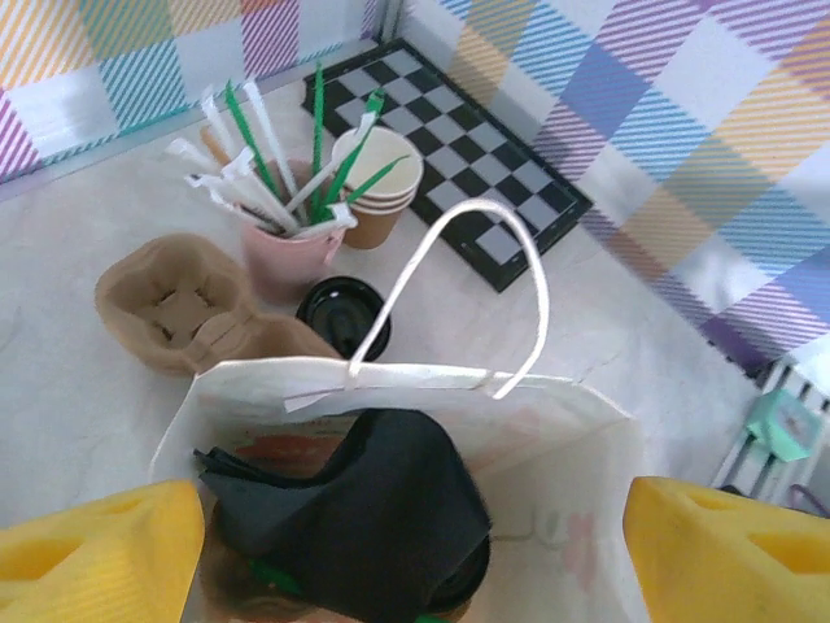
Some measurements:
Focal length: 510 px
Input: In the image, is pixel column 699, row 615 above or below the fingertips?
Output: below
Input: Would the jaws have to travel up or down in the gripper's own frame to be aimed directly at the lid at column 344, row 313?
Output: down
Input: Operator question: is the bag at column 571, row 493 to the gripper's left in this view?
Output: no
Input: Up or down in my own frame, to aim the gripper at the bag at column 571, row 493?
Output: down
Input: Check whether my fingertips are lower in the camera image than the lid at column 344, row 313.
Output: yes
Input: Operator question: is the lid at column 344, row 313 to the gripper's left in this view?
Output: yes
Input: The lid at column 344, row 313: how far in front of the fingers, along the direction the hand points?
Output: about 15 inches
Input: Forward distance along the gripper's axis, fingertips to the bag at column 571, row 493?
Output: about 6 inches
